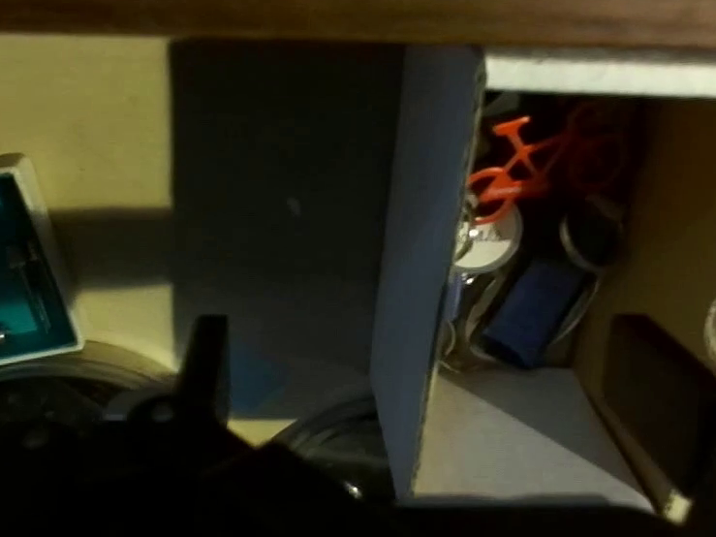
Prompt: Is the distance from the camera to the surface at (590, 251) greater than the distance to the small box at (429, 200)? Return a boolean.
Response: true

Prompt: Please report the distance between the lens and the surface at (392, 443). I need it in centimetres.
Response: Roughly 23.5 centimetres from the viewpoint.

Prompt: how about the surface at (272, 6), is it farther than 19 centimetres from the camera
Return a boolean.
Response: false

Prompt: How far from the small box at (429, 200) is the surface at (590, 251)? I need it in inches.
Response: That's roughly 3.3 inches.

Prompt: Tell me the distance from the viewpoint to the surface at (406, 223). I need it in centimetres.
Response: Approximately 22.5 centimetres.

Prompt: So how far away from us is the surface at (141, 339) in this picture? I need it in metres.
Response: Roughly 0.269 metres.

